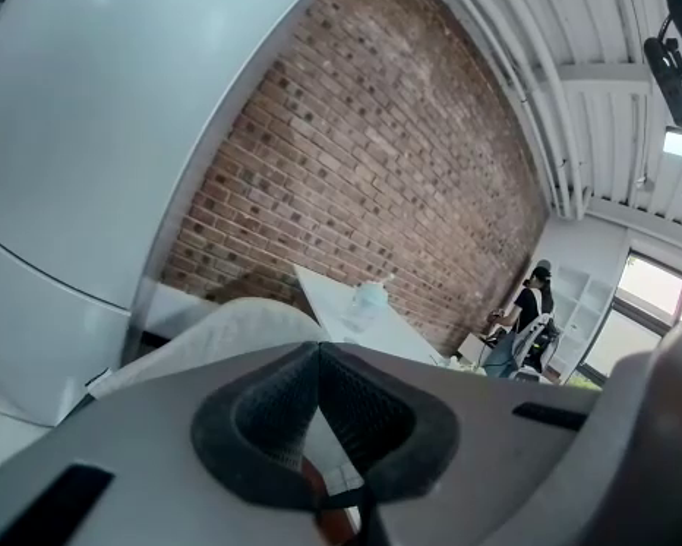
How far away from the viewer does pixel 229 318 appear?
380 mm

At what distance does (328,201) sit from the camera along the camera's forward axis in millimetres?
998

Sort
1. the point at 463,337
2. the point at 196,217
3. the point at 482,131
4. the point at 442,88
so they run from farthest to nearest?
the point at 463,337 → the point at 482,131 → the point at 442,88 → the point at 196,217

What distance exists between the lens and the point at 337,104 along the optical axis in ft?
2.61

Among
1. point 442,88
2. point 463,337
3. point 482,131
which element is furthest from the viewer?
point 463,337

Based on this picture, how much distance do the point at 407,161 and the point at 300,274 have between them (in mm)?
829

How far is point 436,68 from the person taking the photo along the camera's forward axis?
2.908 feet

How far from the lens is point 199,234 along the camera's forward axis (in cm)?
81.3

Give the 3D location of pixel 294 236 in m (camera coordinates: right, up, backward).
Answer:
(-0.215, 0.170, -1.007)

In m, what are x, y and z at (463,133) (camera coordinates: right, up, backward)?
(0.810, 0.852, -1.163)

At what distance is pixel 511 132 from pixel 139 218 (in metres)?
2.32

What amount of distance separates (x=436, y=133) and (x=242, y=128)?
105.9 centimetres

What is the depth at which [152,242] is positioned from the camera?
0.27m

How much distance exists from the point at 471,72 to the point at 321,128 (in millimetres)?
1179

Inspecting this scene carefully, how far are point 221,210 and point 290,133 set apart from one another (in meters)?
0.43

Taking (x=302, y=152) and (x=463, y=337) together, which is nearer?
(x=302, y=152)

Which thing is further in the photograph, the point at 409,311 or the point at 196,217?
the point at 409,311

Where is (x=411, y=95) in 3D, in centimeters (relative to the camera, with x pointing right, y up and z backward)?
(39.9, 90.2, -91.3)

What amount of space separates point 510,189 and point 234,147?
2163 mm

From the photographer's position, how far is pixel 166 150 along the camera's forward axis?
214mm

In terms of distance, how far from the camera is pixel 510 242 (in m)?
2.02

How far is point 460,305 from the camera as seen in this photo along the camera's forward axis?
2.01 meters

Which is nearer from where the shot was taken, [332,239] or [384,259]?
[332,239]
